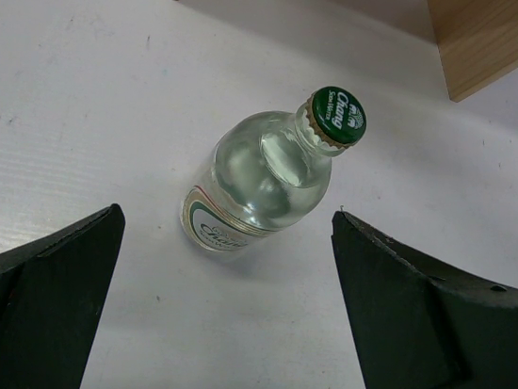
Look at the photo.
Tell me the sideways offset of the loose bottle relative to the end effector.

Right 16mm.

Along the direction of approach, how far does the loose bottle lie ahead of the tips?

32mm.

